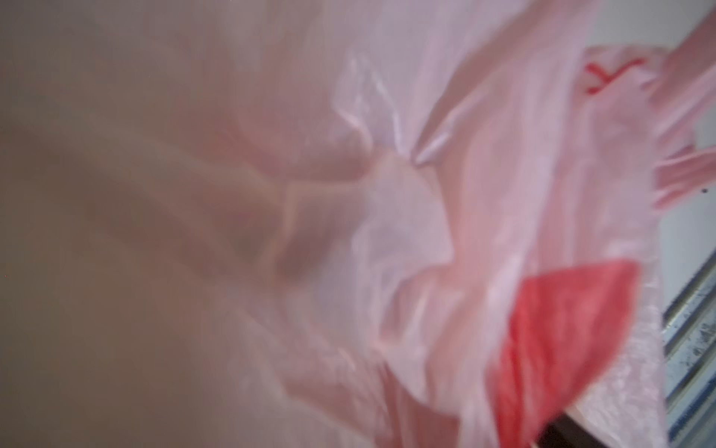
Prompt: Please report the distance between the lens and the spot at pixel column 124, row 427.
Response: roughly 15 cm

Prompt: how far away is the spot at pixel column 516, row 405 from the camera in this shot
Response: roughly 7 cm

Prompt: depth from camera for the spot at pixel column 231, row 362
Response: roughly 15 cm

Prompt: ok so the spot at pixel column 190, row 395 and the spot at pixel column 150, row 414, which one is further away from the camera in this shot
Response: the spot at pixel column 150, row 414

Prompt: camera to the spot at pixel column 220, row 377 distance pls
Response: roughly 8 cm

